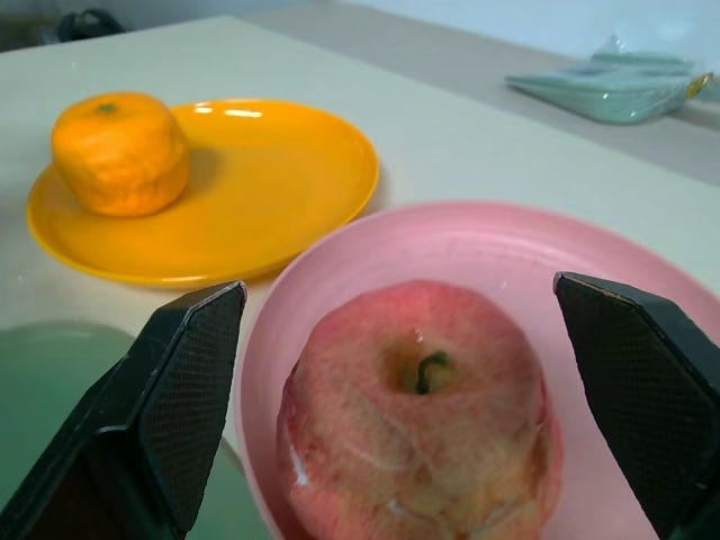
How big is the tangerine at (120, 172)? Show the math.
Physical size ≈ 6.5 cm
Edges: (120, 93), (120, 216)
Apparent size = 216 − 93 = 123 px
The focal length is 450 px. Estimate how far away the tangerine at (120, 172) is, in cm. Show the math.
Distance from the camera = focal length × physical size ÷ apparent size = 450 × 6.5 ÷ 123 = 23.8 cm
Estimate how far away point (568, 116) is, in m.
0.368
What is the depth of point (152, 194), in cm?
23.8
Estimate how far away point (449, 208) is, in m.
0.223
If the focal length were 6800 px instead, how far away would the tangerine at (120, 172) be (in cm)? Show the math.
Distance from the camera = focal length × physical size ÷ apparent size = 6800 × 6.5 ÷ 123 = 359.3 cm
